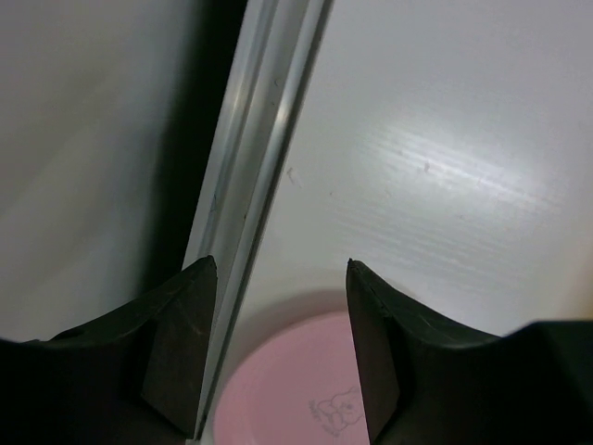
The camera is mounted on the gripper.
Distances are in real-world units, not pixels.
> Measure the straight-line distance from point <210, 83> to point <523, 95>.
19.9 cm
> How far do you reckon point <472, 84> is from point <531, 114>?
4.5 cm
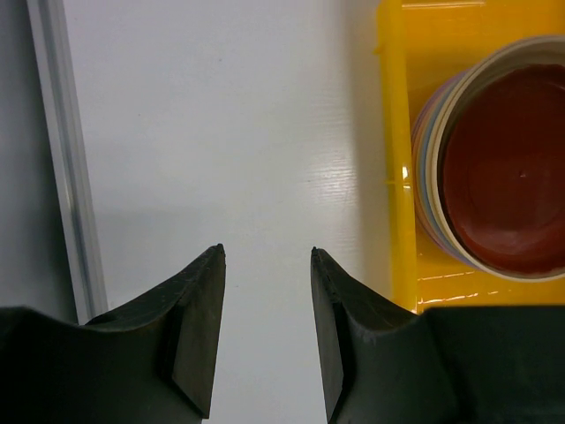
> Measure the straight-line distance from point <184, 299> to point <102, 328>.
2.6 cm
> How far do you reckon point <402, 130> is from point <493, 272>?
14.4 cm
